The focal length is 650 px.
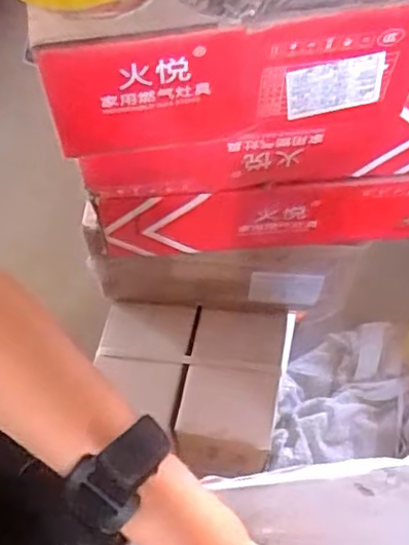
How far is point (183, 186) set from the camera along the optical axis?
697mm

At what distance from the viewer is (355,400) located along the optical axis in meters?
1.304

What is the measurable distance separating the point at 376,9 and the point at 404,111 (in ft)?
0.509

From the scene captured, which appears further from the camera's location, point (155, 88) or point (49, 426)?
point (155, 88)

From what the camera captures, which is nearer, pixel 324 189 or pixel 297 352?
pixel 324 189

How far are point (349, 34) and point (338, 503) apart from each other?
0.334 metres

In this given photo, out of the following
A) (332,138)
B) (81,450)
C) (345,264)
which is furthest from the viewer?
(345,264)

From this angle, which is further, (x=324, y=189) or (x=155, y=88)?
(x=324, y=189)

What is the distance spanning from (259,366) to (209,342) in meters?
0.083

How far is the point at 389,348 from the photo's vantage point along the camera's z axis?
136.1 cm

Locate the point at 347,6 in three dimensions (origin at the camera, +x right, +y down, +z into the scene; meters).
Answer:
(0.105, -0.195, 0.470)

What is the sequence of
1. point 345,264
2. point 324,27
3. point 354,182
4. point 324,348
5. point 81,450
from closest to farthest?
1. point 81,450
2. point 324,27
3. point 354,182
4. point 345,264
5. point 324,348

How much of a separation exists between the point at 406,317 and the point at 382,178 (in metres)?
0.788

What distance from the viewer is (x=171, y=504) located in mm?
326

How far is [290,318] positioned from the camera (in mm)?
1014

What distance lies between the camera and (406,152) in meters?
0.682

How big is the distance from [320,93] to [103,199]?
275 millimetres

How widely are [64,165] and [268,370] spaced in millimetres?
1610

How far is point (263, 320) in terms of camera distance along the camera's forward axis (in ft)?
3.320

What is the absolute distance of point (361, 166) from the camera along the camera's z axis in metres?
0.693

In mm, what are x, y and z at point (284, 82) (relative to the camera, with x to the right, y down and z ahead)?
(64, -154, 523)

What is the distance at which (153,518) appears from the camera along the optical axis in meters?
0.321

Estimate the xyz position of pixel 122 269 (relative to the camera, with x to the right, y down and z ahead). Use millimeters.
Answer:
(-120, -5, 952)
